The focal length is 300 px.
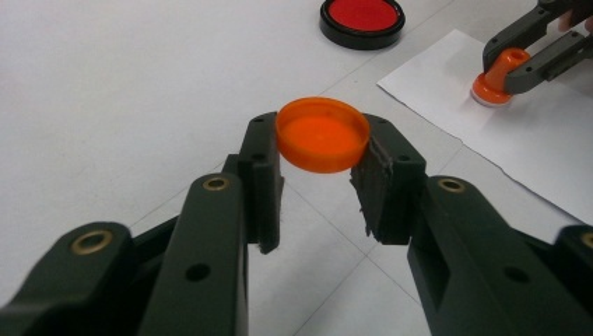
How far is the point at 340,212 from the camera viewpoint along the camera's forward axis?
16.2cm

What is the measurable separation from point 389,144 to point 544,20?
0.181m

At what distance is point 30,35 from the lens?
0.237 metres

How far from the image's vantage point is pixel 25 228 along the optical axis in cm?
15.1

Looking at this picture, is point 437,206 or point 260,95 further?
point 260,95

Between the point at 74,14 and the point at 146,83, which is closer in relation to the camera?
the point at 146,83

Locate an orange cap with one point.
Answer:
[322, 133]

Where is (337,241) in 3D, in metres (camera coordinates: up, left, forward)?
(-0.037, -0.021, 0.153)

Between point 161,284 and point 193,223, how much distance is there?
0.016m

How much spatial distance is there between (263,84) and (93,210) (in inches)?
5.10

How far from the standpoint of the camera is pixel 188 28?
0.249m

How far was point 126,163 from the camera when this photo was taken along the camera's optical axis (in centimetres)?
17.5

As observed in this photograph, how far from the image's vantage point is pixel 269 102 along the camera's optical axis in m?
0.205

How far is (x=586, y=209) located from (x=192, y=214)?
208mm

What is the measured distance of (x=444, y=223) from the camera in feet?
0.220

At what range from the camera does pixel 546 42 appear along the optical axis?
251mm

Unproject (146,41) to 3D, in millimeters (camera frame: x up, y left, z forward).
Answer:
(100, 119, 238)

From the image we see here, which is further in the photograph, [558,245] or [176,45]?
[176,45]
